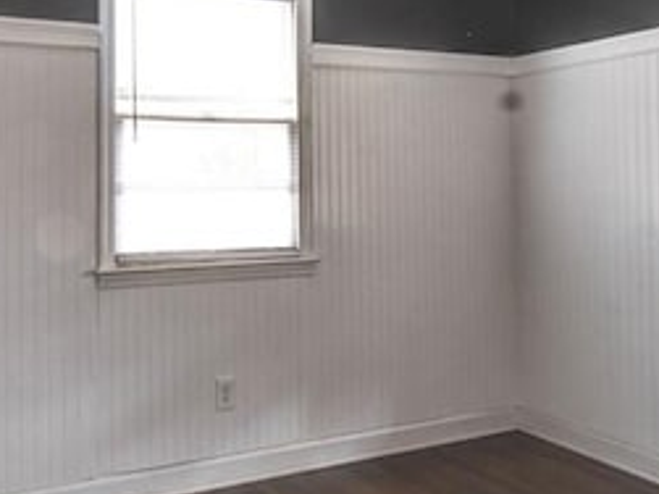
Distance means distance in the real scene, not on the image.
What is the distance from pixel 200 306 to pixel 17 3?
1513mm

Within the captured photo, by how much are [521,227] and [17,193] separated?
270cm

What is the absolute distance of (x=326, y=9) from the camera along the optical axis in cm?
348

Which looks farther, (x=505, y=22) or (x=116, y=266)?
(x=505, y=22)

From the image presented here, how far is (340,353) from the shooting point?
3.65m

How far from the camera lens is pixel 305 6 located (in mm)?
3391

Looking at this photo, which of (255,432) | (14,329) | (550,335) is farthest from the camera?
(550,335)

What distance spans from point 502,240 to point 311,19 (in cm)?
164

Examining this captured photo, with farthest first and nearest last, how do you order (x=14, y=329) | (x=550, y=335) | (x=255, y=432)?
(x=550, y=335)
(x=255, y=432)
(x=14, y=329)

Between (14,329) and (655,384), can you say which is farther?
(655,384)

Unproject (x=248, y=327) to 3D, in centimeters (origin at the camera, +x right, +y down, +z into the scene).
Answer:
(-39, 35, 336)

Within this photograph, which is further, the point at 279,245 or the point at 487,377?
the point at 487,377

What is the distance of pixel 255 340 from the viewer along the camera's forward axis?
3.39 metres

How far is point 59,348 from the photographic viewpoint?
2896 mm

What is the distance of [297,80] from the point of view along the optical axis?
11.2 ft

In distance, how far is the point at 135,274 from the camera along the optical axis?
3.03 meters

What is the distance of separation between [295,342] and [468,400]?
112cm

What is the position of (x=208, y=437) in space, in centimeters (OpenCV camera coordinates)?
(-56, 83, 329)

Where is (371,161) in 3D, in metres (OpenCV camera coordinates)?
(0.19, -0.45, 3.68)

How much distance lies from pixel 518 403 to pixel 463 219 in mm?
1067

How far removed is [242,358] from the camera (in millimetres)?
3357

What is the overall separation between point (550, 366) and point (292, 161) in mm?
1780

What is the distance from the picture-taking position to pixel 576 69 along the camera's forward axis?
3790 millimetres
